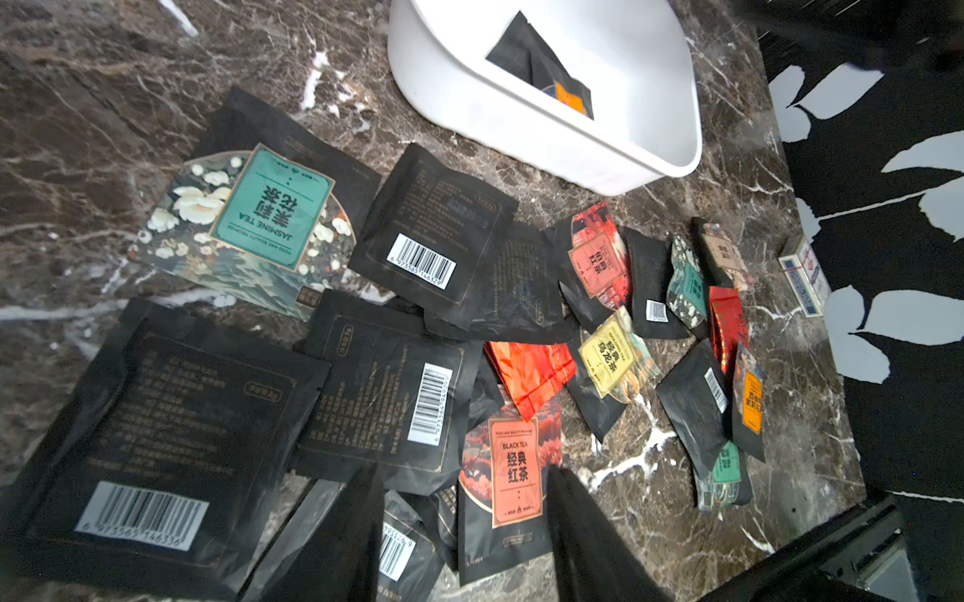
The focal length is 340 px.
Q1. Tell me the along-axis distance from the gripper's tips to the black bag located at (142,496). In cm, please. A rough figure will do. Use a full sentence.
A1. The gripper's remaining advance to be level with the black bag located at (142,496) is 2 centimeters.

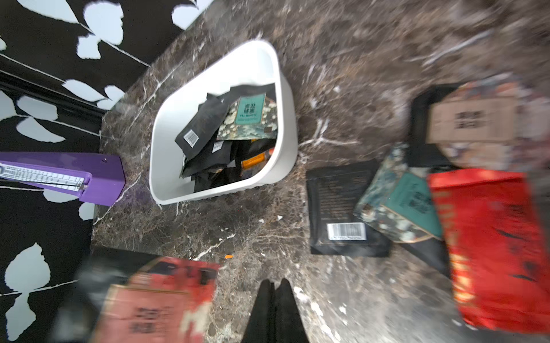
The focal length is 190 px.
Q2. Tell me the along-axis distance from the gripper's tips to the barcode located at (342,231). In cm, please. A rough figure will do. Use a full sentence.
A2. The gripper's remaining advance to be level with the barcode located at (342,231) is 10 centimeters.

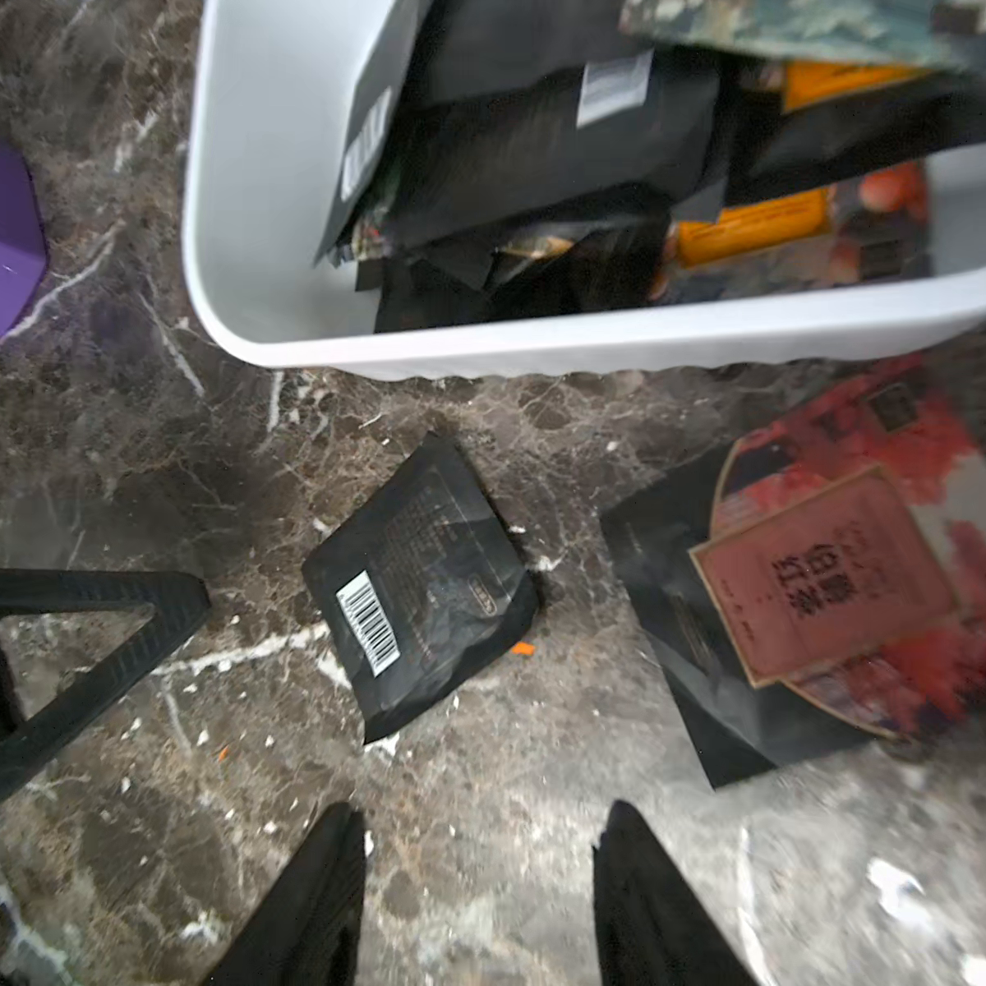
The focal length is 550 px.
Q3. Tell me the along-axis distance from the gripper's tips to the black tea bag located at (416,580). In cm, please. A rough figure will do. Use a full sentence.
A3. The gripper's remaining advance to be level with the black tea bag located at (416,580) is 11 centimeters.

